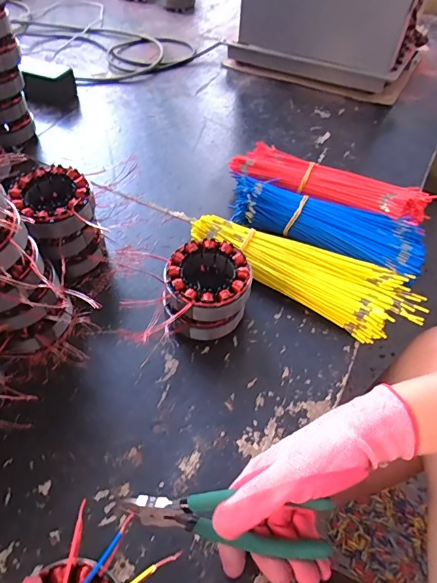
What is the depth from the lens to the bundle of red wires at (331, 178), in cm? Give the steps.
Opposite edges: (237, 155), (425, 211)
Actual size across the line of sight: about 27.5 cm
Size in pixels = sqrt((425 - 237)^2 + (211 - 155)^2) = 196 px
Focal length: about 420 px
Depth = focal length * actual size / size in pixels = 420 * 27.5 / 196 = 58.9 cm
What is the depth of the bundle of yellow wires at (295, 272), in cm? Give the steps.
Opposite edges: (190, 234), (427, 312)
Actual size across the line of sight: about 29.4 cm
Size in pixels = sqrt((427 - 190)^2 + (312 - 234)^2) = 250 px
Depth = focal length * actual size / size in pixels = 420 * 29.4 / 250 = 49.4 cm
